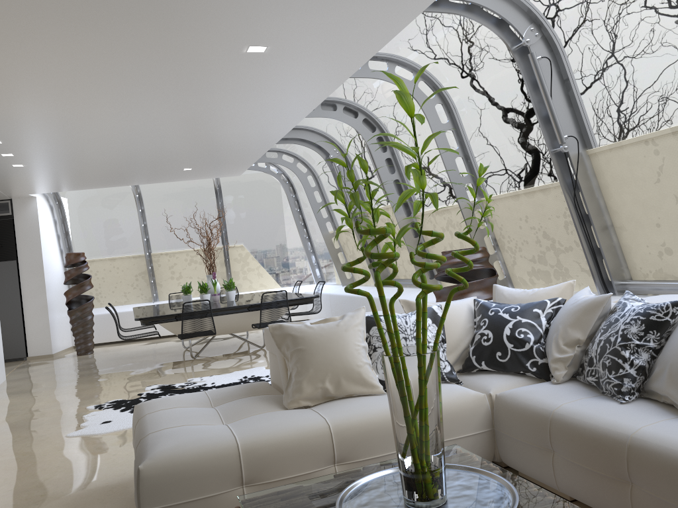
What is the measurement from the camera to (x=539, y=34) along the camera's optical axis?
459cm

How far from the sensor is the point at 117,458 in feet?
13.9

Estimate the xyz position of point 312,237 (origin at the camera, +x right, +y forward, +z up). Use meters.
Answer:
(-0.54, 12.09, 0.35)

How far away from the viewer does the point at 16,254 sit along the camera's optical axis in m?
10.5

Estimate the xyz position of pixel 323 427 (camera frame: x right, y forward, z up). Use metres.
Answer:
(-0.08, 2.91, -0.86)

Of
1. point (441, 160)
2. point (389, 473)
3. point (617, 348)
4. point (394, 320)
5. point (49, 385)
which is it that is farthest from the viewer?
point (49, 385)

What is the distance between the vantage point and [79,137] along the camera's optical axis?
6541 mm

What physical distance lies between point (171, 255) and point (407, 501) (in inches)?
419

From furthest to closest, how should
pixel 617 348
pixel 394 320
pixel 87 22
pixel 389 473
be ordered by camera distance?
pixel 87 22
pixel 617 348
pixel 389 473
pixel 394 320

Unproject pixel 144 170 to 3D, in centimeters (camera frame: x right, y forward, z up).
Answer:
(-298, 902, 129)

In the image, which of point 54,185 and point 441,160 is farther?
point 54,185

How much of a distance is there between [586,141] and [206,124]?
397cm

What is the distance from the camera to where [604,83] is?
14.4ft

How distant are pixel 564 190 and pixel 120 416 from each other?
441cm

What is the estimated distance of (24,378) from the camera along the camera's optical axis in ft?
27.5

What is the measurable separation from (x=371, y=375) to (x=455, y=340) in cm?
68

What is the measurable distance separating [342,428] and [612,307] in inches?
67.0

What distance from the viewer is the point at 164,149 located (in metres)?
7.68

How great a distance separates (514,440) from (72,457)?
324 centimetres

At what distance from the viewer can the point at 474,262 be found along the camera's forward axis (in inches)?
206

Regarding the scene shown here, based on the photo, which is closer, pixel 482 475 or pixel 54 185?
pixel 482 475

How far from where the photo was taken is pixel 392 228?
216 centimetres

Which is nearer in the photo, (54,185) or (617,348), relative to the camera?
(617,348)
